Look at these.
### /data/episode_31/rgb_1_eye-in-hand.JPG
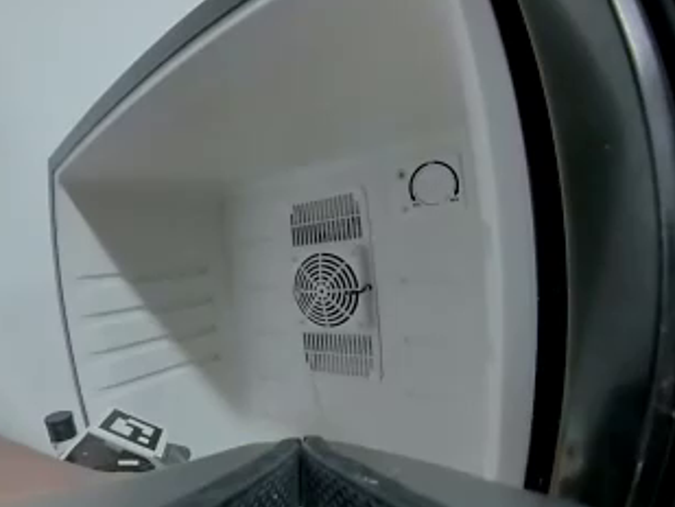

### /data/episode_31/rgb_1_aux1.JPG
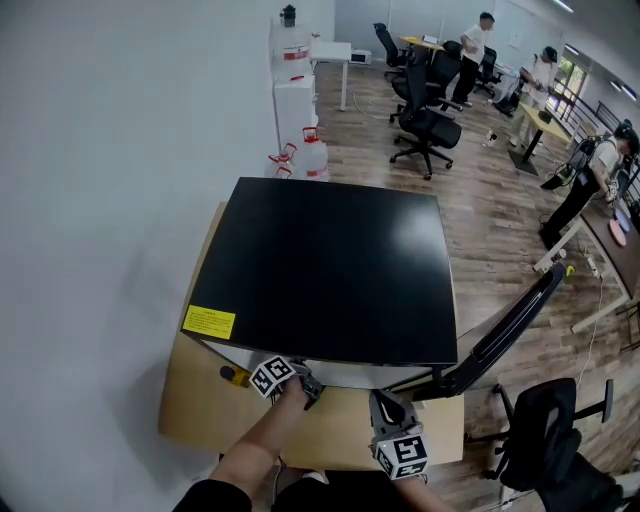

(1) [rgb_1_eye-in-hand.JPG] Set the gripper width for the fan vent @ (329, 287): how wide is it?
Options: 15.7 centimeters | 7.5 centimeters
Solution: 7.5 centimeters
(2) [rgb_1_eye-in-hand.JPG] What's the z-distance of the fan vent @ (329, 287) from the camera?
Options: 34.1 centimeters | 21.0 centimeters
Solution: 34.1 centimeters
